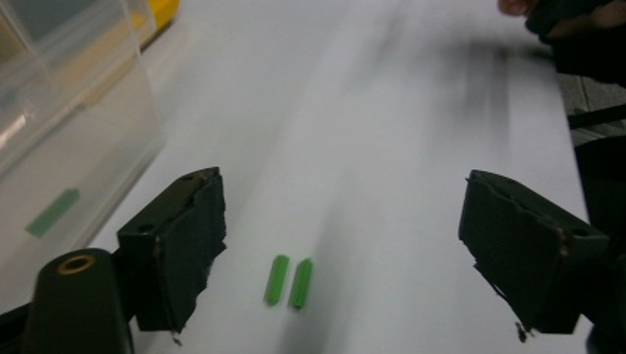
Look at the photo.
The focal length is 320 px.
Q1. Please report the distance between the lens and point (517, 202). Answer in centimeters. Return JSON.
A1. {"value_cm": 7.8}

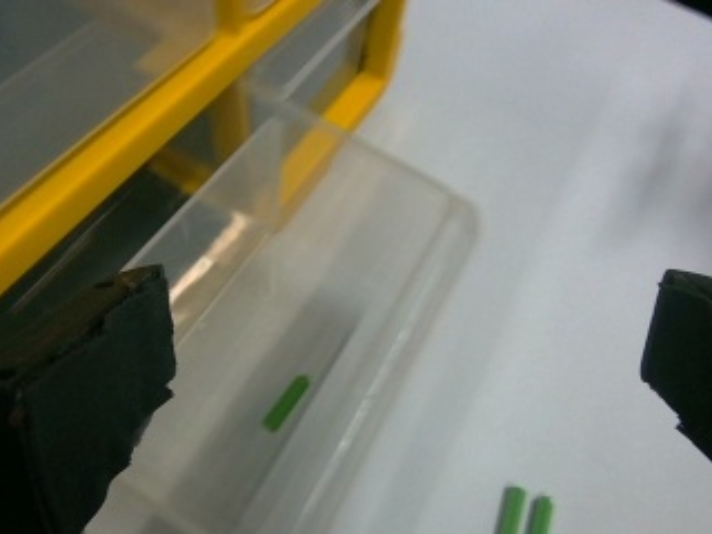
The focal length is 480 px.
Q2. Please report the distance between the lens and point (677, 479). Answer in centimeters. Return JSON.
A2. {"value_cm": 22.5}

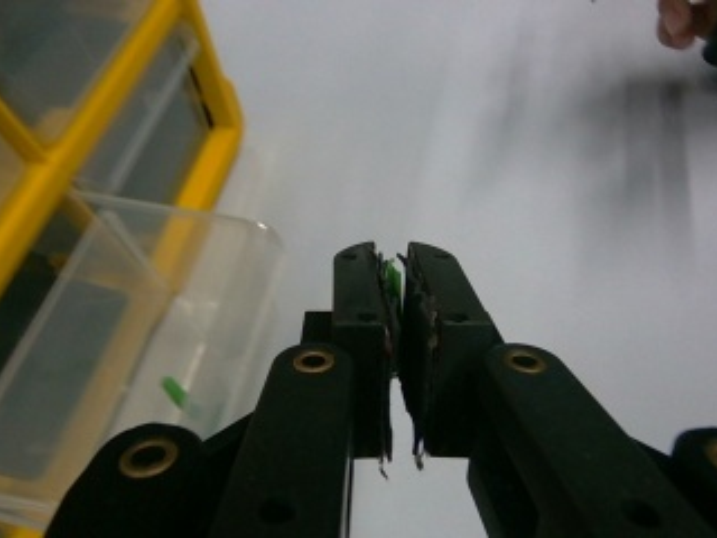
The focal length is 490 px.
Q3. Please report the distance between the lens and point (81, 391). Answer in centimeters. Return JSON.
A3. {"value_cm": 21.0}

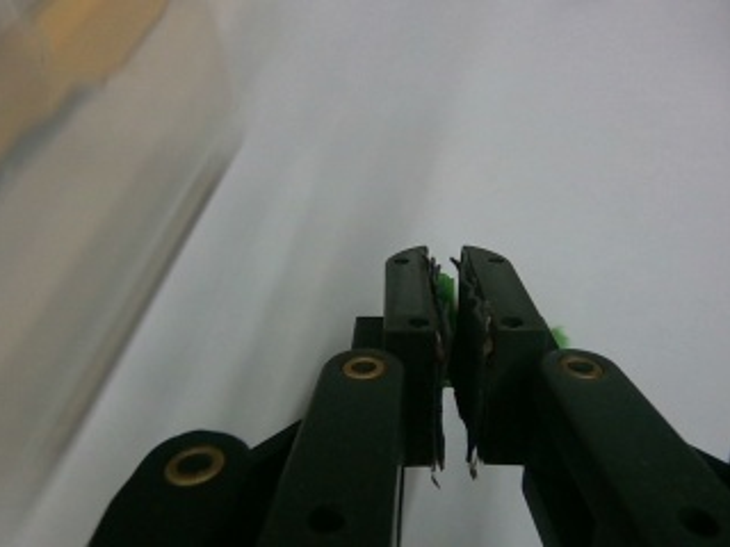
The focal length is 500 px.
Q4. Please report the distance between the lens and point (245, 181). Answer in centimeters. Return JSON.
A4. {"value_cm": 16.3}

